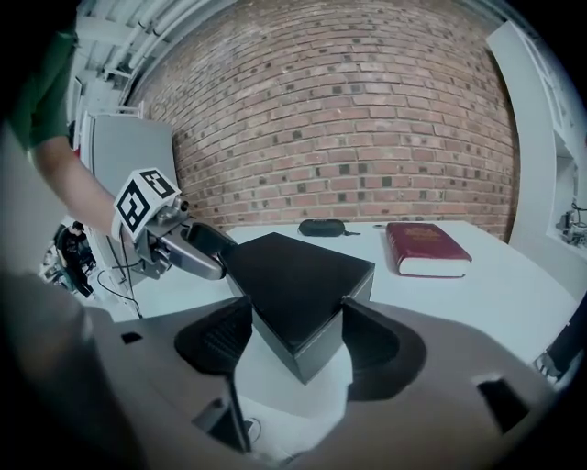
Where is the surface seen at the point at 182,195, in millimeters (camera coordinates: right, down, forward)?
(-815, -255, 812)

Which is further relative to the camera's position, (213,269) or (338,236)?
(338,236)

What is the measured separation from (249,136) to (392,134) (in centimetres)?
64.1

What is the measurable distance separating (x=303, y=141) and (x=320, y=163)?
12.3 cm

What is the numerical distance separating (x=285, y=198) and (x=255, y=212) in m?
0.188

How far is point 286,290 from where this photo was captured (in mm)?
110

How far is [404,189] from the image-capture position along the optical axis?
49.2cm

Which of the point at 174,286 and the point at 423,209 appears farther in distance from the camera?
the point at 423,209

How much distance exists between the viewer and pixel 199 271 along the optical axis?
0.503 feet

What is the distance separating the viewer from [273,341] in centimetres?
9.4

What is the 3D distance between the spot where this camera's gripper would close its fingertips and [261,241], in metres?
0.147

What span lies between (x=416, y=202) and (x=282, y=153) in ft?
2.095

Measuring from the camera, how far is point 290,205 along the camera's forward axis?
2.129 feet

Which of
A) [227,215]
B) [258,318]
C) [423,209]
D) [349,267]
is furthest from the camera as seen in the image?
[227,215]

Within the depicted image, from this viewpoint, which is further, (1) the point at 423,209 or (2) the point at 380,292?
(1) the point at 423,209

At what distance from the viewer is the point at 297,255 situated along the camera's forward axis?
144 millimetres

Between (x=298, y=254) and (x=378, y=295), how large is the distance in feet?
0.580

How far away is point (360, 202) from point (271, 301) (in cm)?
57.7

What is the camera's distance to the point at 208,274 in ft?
0.514

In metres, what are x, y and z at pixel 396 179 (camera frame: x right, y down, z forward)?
(0.422, -0.215, 0.488)

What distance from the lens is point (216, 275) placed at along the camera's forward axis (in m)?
0.161

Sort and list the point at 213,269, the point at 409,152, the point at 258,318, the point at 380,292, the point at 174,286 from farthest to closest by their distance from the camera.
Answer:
the point at 409,152
the point at 174,286
the point at 380,292
the point at 213,269
the point at 258,318

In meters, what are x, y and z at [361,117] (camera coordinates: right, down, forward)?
(0.266, -0.458, 0.438)

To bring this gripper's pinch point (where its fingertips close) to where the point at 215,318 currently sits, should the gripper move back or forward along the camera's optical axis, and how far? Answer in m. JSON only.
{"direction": "back", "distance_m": 0.052}

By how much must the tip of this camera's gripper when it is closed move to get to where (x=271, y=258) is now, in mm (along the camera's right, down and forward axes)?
(-20, -23, 38)

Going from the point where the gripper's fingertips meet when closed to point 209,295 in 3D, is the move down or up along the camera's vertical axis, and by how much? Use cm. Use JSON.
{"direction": "down", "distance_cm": 8.6}

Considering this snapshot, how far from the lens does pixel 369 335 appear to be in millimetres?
56
